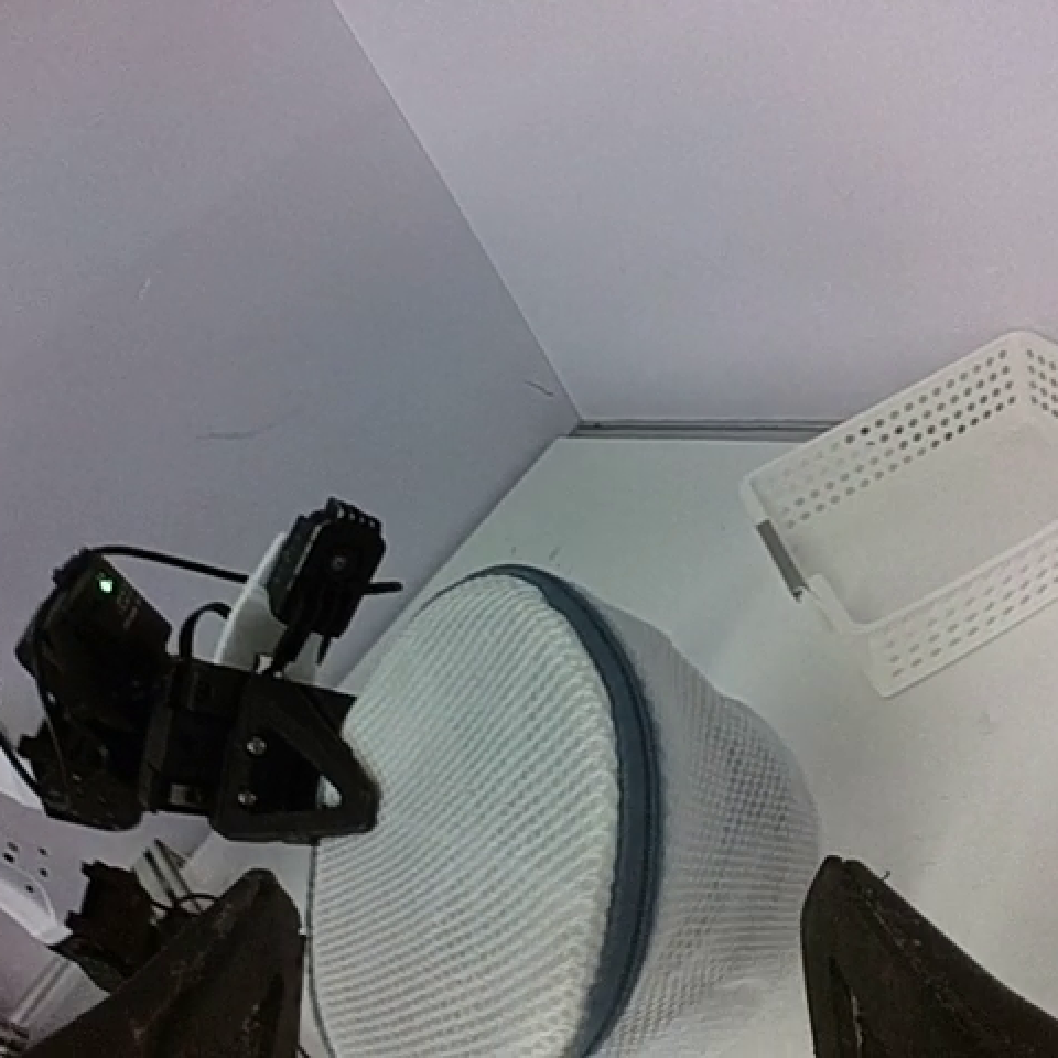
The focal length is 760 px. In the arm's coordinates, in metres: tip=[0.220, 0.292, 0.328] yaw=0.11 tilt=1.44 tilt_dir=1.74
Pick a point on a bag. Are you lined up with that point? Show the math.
Bag: at (525, 838)
Where the gripper would land, going straight down: below the picture
Gap right in the picture ≈ -0.031 m
Gap up in the picture ≈ 0.048 m
Picture right, in the arm's axes = (cos(yaw), sin(yaw)) = (cos(0.11), sin(0.11)) = (0.994, 0.110)
Picture up, in the arm's axes = (-sin(yaw), cos(yaw)) = (-0.110, 0.994)
Move = gap right × picture right + gap up × picture up = -0.031 × (0.994, 0.110) + 0.048 × (-0.110, 0.994) = (-0.036, 0.044) m
Goal = tip + move = (0.220, 0.292) + (-0.036, 0.044) = (0.184, 0.336) m
Distance to move = √((-0.036)² + 0.044²) = 0.057 m
Lined up (within 0.02 m)? 0.057 ≥ 0.02, so no
